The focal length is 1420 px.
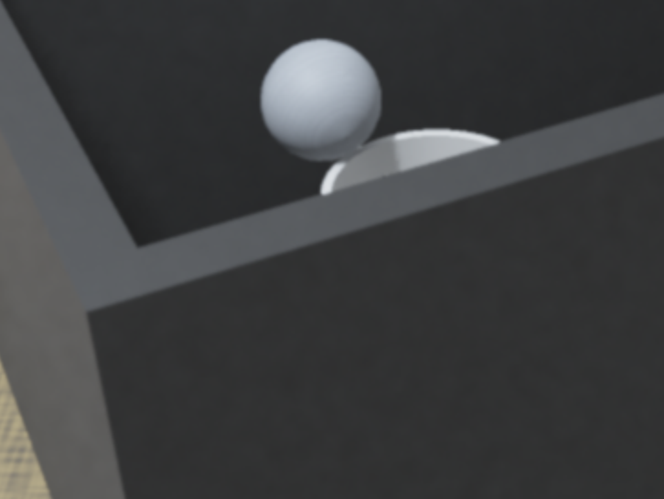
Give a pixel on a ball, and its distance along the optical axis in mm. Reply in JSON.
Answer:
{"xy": [321, 101], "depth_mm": 487}

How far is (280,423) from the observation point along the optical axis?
0.921ft

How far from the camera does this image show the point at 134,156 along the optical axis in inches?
22.62

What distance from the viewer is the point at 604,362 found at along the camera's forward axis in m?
0.31

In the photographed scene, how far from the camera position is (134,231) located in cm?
59.5

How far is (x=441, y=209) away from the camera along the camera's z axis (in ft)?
0.88

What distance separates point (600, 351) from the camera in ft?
1.01

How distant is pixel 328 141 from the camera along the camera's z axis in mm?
494

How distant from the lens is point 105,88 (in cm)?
55.2
